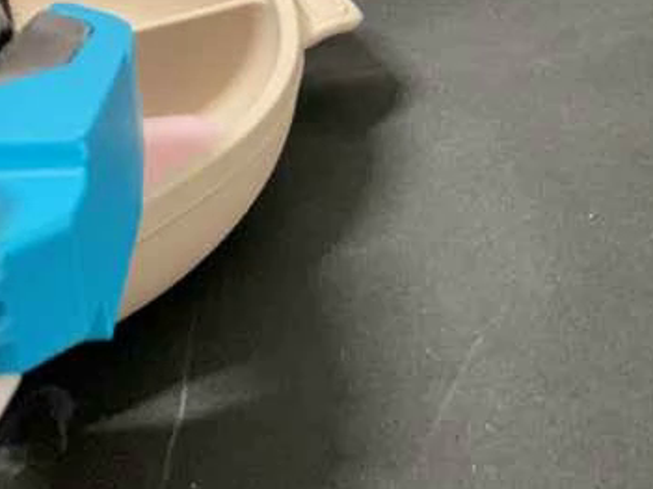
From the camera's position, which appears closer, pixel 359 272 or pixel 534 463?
pixel 534 463

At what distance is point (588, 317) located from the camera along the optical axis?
184mm

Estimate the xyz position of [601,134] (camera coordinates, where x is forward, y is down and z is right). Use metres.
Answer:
(0.220, -0.031, 0.078)

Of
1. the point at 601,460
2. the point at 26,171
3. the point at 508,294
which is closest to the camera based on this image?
the point at 26,171

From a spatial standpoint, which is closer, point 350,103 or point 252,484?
point 252,484

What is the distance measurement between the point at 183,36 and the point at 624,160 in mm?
127

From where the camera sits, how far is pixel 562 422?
169 millimetres

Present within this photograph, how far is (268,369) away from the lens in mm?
190

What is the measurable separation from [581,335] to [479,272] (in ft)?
0.096

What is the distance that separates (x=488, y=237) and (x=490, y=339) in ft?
0.101

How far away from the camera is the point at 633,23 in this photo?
0.251 meters

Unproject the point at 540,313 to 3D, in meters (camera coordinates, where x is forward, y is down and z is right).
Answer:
(0.186, 0.016, 0.050)

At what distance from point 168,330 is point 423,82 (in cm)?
11.0

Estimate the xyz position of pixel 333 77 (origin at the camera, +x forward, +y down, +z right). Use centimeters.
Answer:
(25.9, -5.5, 0.2)

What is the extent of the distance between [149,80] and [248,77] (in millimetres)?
27

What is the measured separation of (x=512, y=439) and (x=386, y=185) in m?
0.082

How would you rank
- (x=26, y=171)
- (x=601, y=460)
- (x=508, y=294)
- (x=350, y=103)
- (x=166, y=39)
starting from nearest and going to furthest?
1. (x=26, y=171)
2. (x=601, y=460)
3. (x=508, y=294)
4. (x=166, y=39)
5. (x=350, y=103)

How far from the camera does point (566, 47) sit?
0.248 meters

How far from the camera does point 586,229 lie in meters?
0.200

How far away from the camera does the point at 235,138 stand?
173mm

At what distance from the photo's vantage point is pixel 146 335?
20.3 centimetres

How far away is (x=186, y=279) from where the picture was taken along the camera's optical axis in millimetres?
212

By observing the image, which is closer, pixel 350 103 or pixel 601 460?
pixel 601 460
